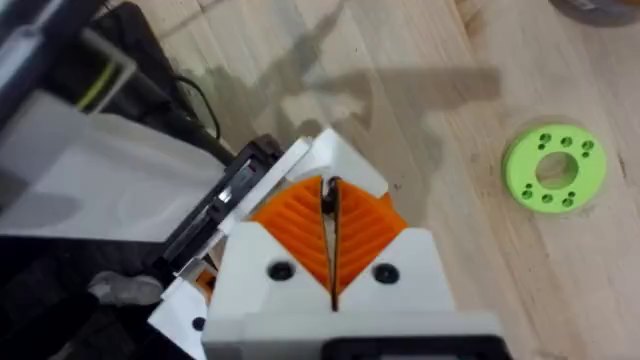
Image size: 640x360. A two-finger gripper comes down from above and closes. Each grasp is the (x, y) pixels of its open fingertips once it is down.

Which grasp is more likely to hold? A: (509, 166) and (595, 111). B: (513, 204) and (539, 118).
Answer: B

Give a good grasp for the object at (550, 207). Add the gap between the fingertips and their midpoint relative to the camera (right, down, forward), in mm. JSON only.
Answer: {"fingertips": [[517, 212], [547, 168]], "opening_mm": 52, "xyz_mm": [211, 16, 370]}

